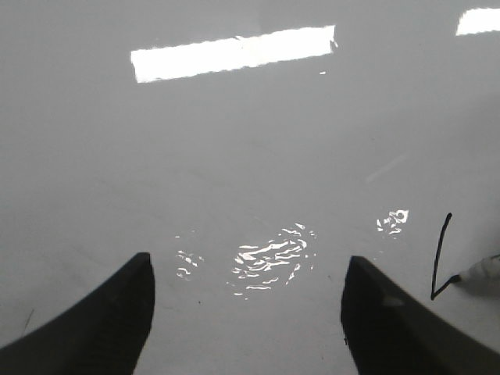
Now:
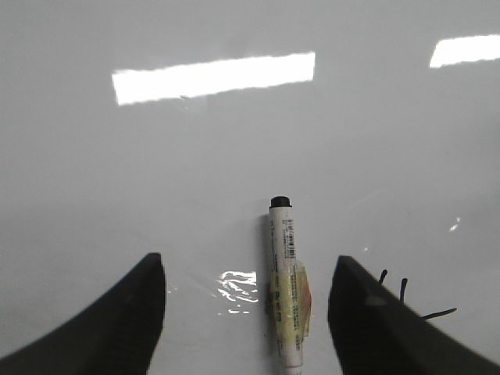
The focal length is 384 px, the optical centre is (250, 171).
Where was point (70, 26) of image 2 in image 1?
out of view
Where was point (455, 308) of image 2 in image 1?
out of view
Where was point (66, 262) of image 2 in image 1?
[132, 204]
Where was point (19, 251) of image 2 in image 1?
[85, 192]
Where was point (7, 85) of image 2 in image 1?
[62, 24]
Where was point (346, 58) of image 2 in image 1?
out of view
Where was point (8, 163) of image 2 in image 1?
[68, 104]
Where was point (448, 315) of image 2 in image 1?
out of view
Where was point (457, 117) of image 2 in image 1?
out of view
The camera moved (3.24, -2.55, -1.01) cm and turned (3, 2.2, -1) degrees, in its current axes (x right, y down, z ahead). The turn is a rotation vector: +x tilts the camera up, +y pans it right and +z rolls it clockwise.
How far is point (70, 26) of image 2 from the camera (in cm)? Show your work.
Same point in image 1: out of view, so can't triangulate
Depth by eye ≈ 27.0 cm
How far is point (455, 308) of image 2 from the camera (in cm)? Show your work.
Same point in image 1: out of view, so can't triangulate
Depth by eye ≈ 30.2 cm
